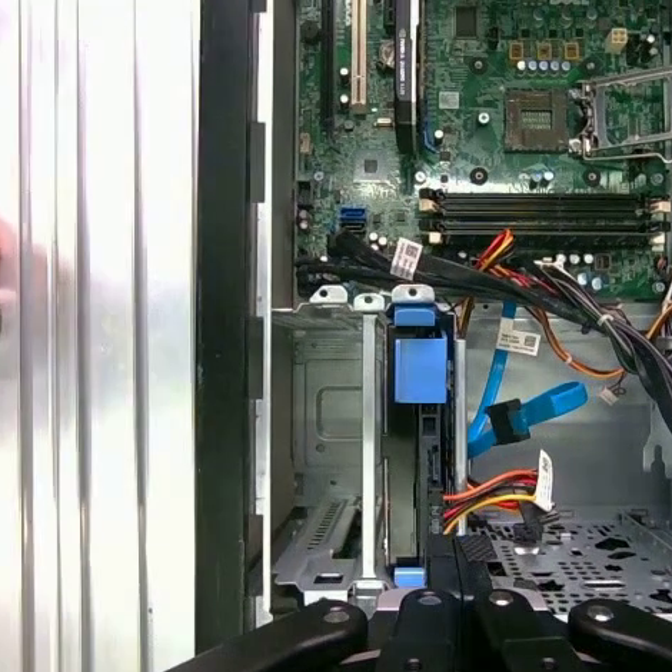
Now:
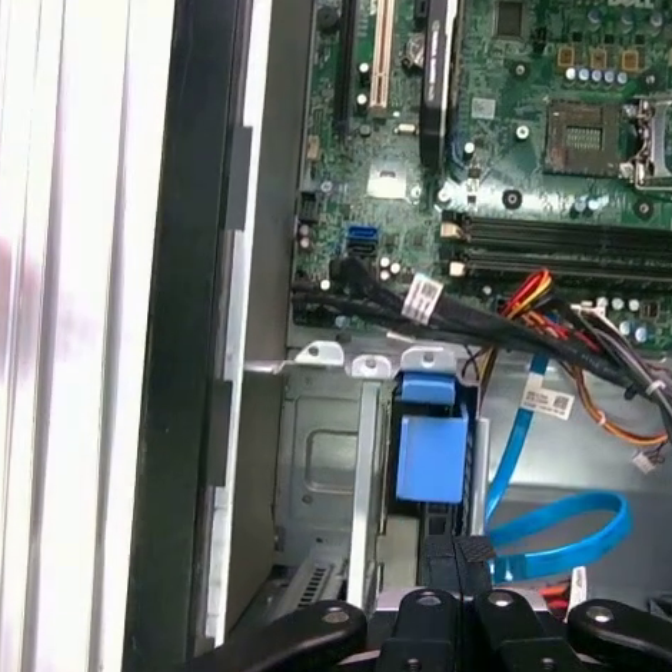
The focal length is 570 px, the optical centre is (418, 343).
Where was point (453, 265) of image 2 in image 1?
[432, 234]
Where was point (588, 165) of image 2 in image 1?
[542, 142]
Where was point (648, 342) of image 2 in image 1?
[603, 290]
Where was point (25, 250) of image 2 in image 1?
[58, 251]
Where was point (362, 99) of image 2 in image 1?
[344, 98]
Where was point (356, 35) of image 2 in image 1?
[335, 43]
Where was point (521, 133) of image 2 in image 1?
[482, 119]
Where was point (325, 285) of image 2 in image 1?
[323, 259]
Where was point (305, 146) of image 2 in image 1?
[297, 142]
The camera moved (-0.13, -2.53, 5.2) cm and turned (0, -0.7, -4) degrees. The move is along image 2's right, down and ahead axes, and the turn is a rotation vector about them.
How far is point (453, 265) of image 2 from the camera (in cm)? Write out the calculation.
In image 1: (432, 234)
Lens distortion: small
Without the rotation = (432, 234) rotated by (0, 0.7, 4) degrees = (447, 235)
Parallax in y = 235 - 265 = -30 px
Pixels from centre = 235 - 343 = -108 px
Depth = (focal length × move down - pixels from centre × move ahead) / parallax = (570 × (-2.53) - (-108) × 5.2) / (-30) = (-1442.1 - (-561.6)) / (-30) = -880.5 / (-30) = 29.4 cm
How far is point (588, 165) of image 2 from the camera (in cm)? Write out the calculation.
In image 1: (542, 142)
Lens distortion: small
Without the rotation = (542, 142) rotated by (0, 0.7, 4) degrees = (563, 151)
Parallax in x = 563 - 588 = -25 px
Pixels from centre = 563 - 418 = 145 px
Depth = (focal length × move right - pixels from centre × move ahead) / parallax = (570 × (-0.13) - 145 × 5.2) / (-25) = (-74.1 - 754) / (-25) = -828.1 / (-25) = 33.1 cm
